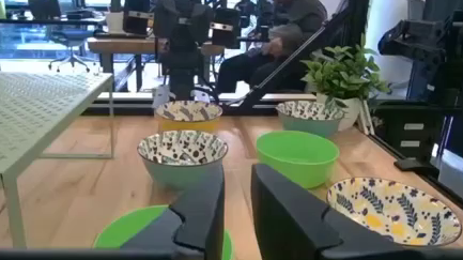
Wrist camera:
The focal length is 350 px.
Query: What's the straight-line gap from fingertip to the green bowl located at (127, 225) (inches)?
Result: Around 10.2 in to the green bowl located at (127, 225).
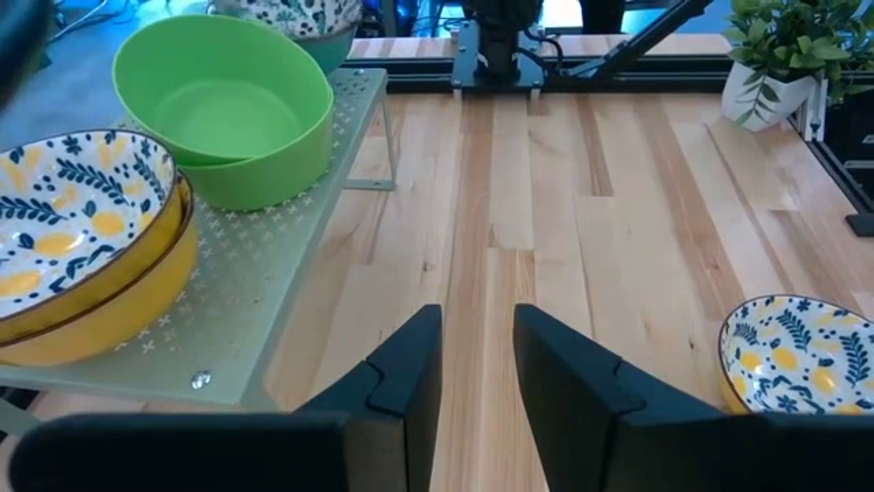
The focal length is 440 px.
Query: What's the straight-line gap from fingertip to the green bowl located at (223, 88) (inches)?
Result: Around 11.1 in to the green bowl located at (223, 88).
